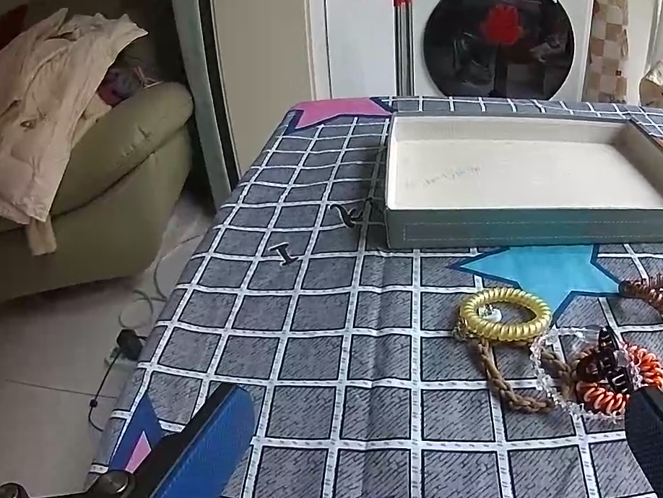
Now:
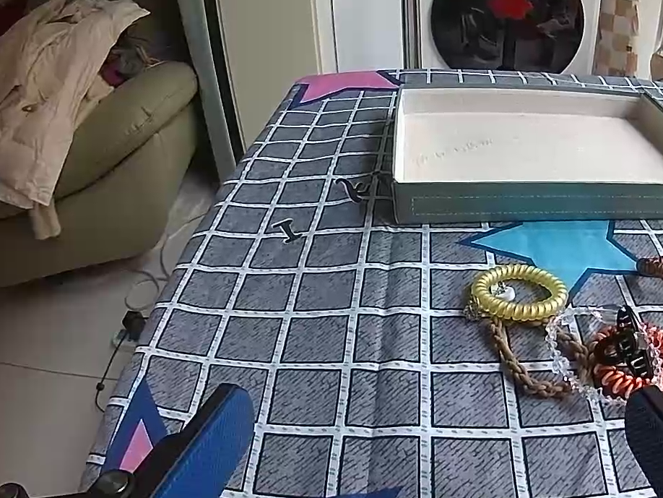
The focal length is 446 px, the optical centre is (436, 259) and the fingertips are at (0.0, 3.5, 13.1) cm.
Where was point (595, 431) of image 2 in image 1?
[577, 444]
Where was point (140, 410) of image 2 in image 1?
[142, 423]
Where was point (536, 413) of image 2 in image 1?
[521, 427]
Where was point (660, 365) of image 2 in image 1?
[640, 382]
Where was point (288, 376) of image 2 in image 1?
[285, 392]
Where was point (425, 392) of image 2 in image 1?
[415, 407]
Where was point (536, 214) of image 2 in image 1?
[522, 239]
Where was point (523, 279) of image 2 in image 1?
[509, 302]
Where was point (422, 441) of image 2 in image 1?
[413, 454]
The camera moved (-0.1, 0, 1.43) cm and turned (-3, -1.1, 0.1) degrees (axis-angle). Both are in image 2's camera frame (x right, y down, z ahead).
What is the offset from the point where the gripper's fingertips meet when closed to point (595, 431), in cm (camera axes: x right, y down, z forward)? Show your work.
Same point in image 1: (577, 444)
Lens distortion: too large to triangulate
Depth by eye ≈ 20.0 cm
Right of the camera ≈ 7.9 cm
Down from the camera ≈ 8.5 cm
Offset = (right, down, depth) - fingertips = (7.9, 8.5, 20.0) - (0.0, 3.5, 13.1) = (7.9, 5.0, 6.9) cm
Between the fingers? no
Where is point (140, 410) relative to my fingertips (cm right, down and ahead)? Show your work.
Same point in image 1: (142, 423)
Lens distortion: too large to triangulate
Depth by eye ≈ 20.3 cm
Right of the camera ≈ -16.9 cm
Down from the camera ≈ 8.6 cm
Offset = (right, down, depth) - fingertips = (-16.9, 8.6, 20.3) - (0.0, 3.5, 13.1) = (-16.9, 5.1, 7.2) cm
Between the fingers? no
